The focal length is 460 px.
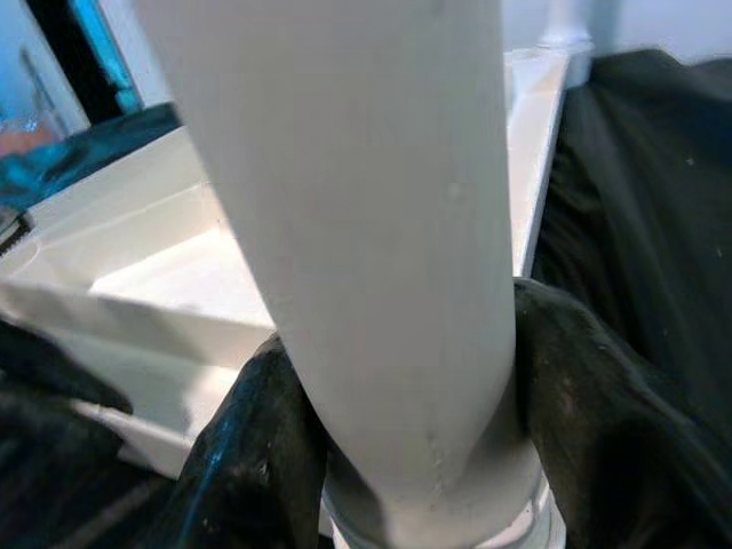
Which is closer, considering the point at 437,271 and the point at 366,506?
the point at 437,271

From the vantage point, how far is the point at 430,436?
0.066 metres

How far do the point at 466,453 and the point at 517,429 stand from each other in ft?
0.036

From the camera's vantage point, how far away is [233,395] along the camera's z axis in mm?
68

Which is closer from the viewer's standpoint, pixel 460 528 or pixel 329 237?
pixel 329 237

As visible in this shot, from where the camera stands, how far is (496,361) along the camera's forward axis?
2.60 inches

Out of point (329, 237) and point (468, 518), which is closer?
point (329, 237)

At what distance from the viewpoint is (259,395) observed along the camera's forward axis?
0.064 metres

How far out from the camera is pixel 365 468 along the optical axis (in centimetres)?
7.2

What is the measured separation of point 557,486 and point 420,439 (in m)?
0.021

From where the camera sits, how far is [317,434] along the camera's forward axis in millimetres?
71

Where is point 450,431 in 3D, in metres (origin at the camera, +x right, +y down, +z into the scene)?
(0.012, 0.023, 0.066)

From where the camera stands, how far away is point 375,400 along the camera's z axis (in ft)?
0.204

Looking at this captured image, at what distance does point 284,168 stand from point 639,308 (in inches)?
9.60

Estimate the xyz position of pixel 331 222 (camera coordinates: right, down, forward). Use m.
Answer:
(-0.004, -0.005, 0.053)

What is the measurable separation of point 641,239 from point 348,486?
0.912 ft

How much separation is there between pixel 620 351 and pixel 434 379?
0.085 ft

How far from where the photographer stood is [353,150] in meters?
0.051

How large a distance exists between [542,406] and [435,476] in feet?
0.064

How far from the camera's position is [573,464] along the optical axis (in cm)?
6.1

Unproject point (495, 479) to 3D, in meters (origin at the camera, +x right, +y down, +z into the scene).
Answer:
(0.020, 0.034, 0.073)
